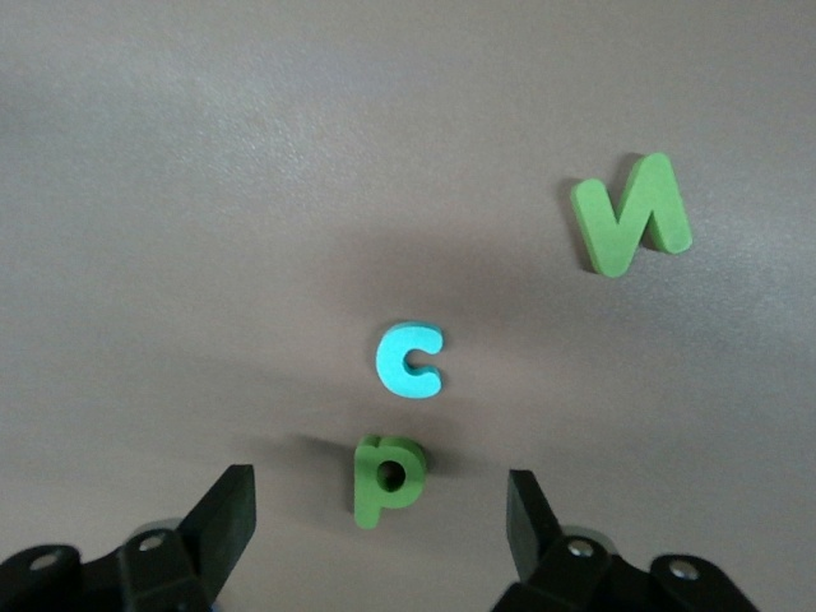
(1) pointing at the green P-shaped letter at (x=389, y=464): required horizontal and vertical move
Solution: 2 mm to the right / 6 mm up
